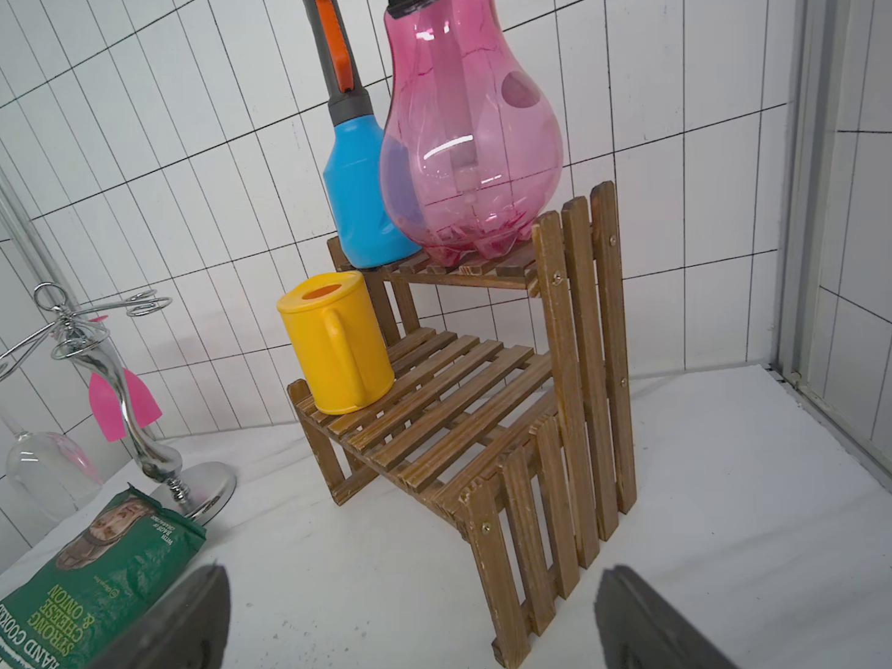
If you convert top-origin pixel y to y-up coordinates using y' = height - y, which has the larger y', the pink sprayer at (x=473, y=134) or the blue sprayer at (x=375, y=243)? The pink sprayer.
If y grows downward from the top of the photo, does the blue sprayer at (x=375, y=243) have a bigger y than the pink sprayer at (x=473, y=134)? Yes.
